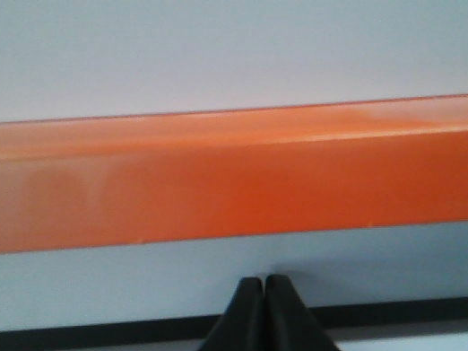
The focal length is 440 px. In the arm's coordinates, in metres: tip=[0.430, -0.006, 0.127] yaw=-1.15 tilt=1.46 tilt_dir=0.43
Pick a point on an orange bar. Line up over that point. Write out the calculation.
Orange bar: at (273, 171)
Where the gripper would land: (263, 305)
Offset right in the image ≈ 0.004 m
Offset up in the image ≈ -0.004 m
Image right, in the arm's axes = (cos(yaw), sin(yaw)) = (cos(-1.15), sin(-1.15)) = (0.408, -0.913)
Image up, in the arm's axes = (-sin(yaw), cos(yaw)) = (0.913, 0.408)
Move = offset right · image right + offset up · image up = 0.004 · (0.408, -0.913) + (-0.004) · (0.913, 0.408) = (-0.002, -0.005) m
Goal = tip + move = (0.430, -0.006) + (-0.002, -0.005) = (0.428, -0.011) m
Length of the move = √((-0.002)² + (-0.005)²) = 0.005 m
Lined up before moving (within 0.02 m)? 0.005 < 0.02, so yes
